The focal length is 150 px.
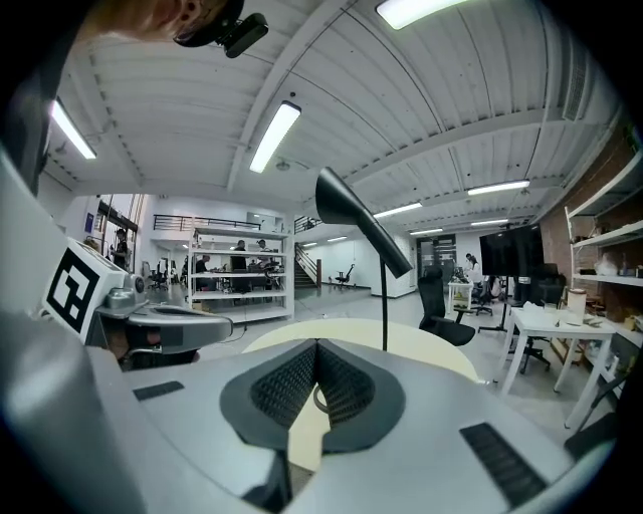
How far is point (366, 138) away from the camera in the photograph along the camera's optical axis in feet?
5.83

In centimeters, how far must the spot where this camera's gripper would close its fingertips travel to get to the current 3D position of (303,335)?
86.5

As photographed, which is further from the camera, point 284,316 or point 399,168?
point 284,316

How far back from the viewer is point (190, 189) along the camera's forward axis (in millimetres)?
2552

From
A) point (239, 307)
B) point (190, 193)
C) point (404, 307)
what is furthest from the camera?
point (404, 307)

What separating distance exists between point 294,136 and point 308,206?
219.0 centimetres

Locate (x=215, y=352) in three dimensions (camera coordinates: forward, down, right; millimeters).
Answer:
(1781, 1288, -1460)

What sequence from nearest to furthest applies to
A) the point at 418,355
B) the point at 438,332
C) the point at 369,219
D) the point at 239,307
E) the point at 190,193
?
the point at 369,219 < the point at 418,355 < the point at 438,332 < the point at 190,193 < the point at 239,307

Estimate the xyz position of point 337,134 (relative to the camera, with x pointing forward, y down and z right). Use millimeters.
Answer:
(1736, -1790, 275)

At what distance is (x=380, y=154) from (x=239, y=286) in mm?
3706

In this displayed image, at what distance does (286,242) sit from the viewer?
142.74 inches

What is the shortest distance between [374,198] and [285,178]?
91.83 inches

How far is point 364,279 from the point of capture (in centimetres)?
583.9

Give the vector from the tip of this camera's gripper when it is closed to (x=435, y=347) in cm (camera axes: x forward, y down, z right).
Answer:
(50.4, 38.1, 61.4)

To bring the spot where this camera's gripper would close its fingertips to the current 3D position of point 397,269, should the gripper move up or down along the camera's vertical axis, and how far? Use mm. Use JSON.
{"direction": "up", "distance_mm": 40}

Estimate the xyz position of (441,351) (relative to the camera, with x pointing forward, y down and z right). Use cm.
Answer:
(56.0, 43.0, 60.4)

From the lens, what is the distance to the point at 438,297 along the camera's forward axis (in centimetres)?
158.9

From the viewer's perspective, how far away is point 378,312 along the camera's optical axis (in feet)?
13.11

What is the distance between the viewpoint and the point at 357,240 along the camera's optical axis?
19.385ft

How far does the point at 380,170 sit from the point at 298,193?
200.2cm

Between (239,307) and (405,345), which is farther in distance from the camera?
(239,307)

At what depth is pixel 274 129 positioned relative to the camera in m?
1.27

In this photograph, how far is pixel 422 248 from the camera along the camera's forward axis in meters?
5.46

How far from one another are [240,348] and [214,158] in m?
3.12

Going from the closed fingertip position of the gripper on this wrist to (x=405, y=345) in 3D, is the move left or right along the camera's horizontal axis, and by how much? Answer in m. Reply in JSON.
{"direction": "right", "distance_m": 0.471}

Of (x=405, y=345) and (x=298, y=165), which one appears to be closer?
(x=405, y=345)

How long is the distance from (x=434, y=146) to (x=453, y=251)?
4790mm
